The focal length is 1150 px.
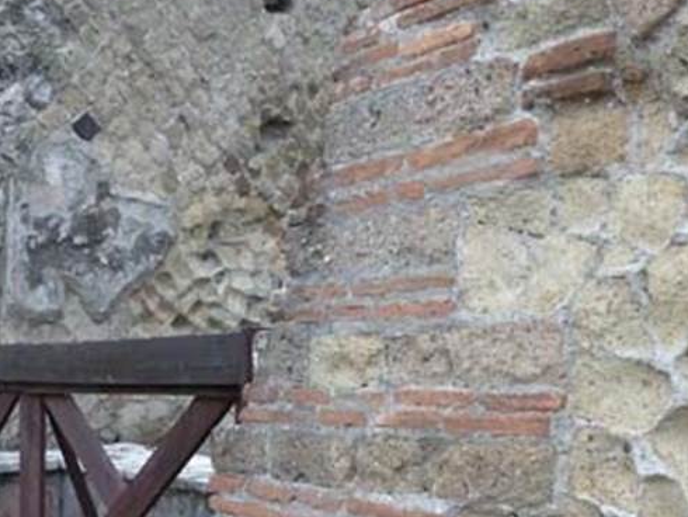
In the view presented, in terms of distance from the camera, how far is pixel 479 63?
6.73 ft

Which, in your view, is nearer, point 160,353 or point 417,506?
point 417,506

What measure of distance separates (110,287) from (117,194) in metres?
0.46

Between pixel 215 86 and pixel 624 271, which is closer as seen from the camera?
pixel 624 271

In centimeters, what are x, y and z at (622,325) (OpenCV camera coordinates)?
(42, 10, 180)

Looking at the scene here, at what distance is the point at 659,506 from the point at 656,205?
1.47 ft

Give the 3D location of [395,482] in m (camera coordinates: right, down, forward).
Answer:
(0.09, 0.41, 2.09)

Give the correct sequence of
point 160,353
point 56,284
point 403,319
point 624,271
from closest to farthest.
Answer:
point 624,271 → point 403,319 → point 160,353 → point 56,284

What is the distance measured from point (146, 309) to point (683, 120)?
4.29 meters

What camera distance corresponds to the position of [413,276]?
2.13 m

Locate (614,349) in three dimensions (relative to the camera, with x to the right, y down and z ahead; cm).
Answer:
(41, 14, 181)

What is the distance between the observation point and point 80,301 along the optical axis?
5456 millimetres

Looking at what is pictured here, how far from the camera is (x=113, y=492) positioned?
3.06 m

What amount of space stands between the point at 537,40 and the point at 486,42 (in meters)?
0.11

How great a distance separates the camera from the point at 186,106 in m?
6.05

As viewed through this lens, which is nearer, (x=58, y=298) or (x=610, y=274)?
(x=610, y=274)

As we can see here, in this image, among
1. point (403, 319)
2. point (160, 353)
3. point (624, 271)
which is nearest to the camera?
point (624, 271)

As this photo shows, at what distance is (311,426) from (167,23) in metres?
4.15

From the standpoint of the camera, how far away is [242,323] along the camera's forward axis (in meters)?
6.20

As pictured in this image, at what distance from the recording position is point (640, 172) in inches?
70.8

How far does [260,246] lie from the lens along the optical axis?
21.1 ft

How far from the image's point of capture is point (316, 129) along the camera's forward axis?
6835mm

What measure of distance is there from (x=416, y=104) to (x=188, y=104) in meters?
4.06
